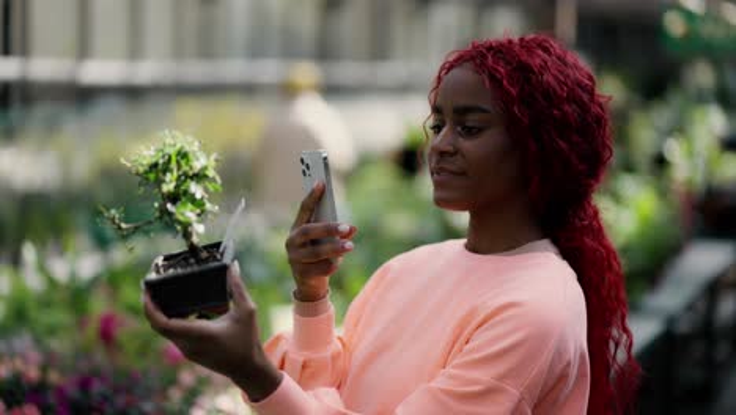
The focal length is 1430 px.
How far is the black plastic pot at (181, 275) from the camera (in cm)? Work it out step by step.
Endpoints: (143, 280), (227, 280)
True span ≈ 12.0 cm
Span in pixels = 227 - 143 = 84 px
Depth = focal length * true span / span in pixels = 1430 * 12.0 / 84 = 204.3 cm
